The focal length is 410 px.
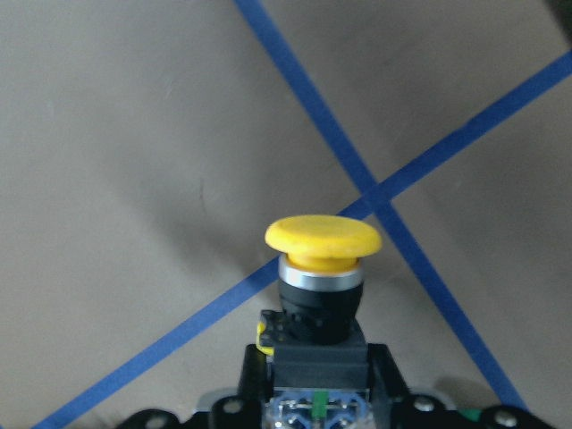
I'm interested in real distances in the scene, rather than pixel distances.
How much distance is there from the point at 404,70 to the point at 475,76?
0.034 meters

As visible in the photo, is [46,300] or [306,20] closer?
[306,20]

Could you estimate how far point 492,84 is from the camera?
19.7cm

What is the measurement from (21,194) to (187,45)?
0.112 meters

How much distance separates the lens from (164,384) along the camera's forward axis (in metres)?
0.221

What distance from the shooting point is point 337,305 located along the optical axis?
0.135m

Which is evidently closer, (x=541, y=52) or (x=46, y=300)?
(x=541, y=52)

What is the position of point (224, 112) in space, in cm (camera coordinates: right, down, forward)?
(-3.2, -4.9, 20.0)

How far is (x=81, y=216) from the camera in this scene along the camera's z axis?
0.208 meters

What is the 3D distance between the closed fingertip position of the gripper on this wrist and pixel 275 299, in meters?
0.058

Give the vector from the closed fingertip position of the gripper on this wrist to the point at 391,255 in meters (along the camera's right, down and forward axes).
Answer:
(0.039, -0.038, 0.049)

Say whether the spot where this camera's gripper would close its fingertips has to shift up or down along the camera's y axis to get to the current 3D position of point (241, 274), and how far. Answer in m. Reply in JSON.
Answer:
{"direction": "up", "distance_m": 0.027}

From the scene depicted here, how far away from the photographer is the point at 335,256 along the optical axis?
5.27 inches

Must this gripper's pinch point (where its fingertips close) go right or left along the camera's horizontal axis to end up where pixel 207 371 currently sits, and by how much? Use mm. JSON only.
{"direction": "left", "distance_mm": 56}

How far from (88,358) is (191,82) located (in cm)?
15.4

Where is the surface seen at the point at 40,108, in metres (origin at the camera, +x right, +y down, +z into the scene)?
(-0.122, -0.051, 0.201)

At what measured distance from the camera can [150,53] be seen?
0.646 feet

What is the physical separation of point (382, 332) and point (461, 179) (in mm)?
88

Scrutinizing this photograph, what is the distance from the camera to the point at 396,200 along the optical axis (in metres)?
0.206

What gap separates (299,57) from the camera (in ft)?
0.645

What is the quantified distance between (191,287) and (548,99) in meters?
0.199

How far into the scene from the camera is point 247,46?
19.6 centimetres

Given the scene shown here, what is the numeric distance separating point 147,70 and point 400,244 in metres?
0.150

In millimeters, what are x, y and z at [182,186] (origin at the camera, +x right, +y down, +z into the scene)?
(-53, -14, 206)
